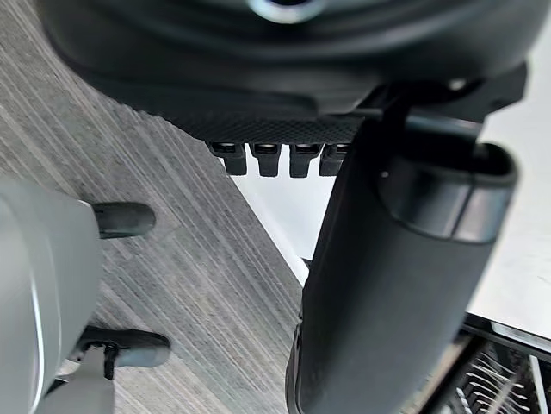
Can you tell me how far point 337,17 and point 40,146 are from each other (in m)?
0.631

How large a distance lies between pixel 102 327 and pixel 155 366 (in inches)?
5.63

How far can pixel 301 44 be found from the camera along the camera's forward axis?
3.9 cm

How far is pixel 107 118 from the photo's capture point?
49.2 cm

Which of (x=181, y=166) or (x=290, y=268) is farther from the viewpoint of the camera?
(x=290, y=268)

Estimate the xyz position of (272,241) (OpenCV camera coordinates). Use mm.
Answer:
(-48, 58, 698)

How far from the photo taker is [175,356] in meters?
0.601

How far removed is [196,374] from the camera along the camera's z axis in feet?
2.054

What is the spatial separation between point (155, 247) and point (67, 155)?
236 millimetres

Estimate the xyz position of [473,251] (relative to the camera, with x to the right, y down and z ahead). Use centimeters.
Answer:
(2.9, 0.5, 4.1)

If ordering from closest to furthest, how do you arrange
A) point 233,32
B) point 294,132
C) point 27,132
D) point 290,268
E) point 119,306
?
point 233,32
point 294,132
point 27,132
point 119,306
point 290,268

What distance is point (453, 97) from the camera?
44 mm

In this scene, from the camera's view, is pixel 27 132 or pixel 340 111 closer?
pixel 340 111

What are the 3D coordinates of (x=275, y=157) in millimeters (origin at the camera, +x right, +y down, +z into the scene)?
(-7, -29, 117)

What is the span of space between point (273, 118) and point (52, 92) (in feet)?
2.037

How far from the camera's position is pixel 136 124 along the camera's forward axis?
1.680 feet

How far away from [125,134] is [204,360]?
1.784ft

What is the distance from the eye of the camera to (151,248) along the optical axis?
564mm

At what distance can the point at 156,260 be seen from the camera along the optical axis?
0.569 metres

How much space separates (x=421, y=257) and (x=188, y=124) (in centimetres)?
6.2

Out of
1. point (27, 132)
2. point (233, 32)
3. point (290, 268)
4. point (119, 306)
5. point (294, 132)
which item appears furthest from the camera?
point (290, 268)

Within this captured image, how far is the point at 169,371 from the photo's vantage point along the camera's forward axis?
59.7 cm

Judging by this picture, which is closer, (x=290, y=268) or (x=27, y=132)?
(x=27, y=132)
